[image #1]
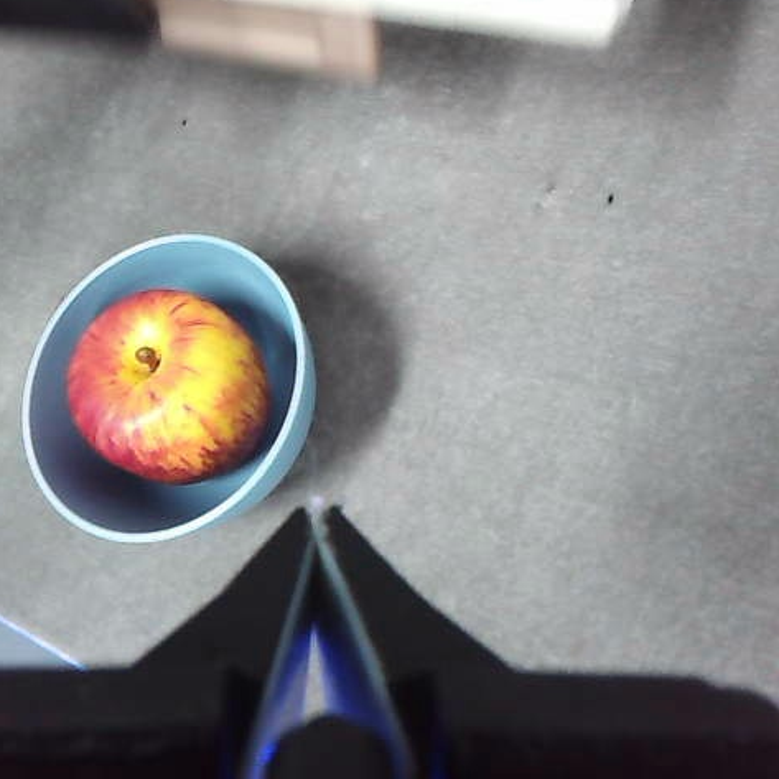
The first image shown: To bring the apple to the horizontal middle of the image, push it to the right.
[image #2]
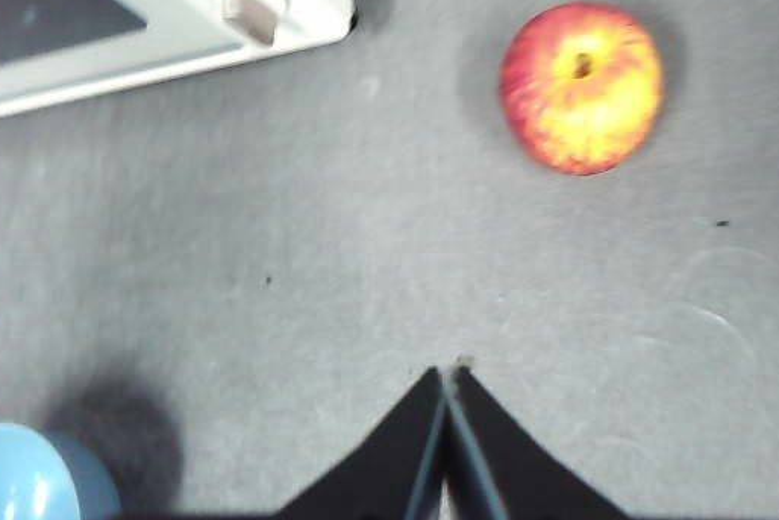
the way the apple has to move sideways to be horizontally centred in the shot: left.
